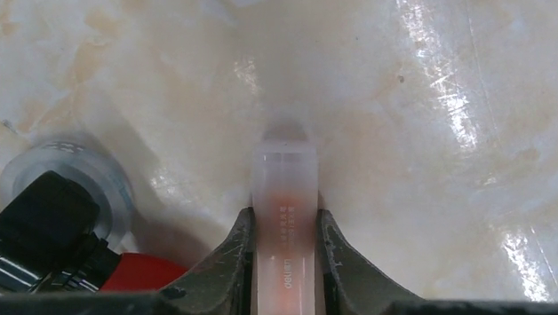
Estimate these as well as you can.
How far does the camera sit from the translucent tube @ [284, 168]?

The translucent tube @ [284, 168] sits about 5.4 inches away.

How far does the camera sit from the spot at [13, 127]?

The spot at [13, 127] sits about 5.9 inches away.

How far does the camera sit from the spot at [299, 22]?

The spot at [299, 22] sits about 4.9 inches away.

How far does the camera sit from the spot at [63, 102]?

The spot at [63, 102] sits about 5.7 inches away.

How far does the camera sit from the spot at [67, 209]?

The spot at [67, 209] sits about 5.2 inches away.

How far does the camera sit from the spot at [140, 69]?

The spot at [140, 69] sits about 5.4 inches away.

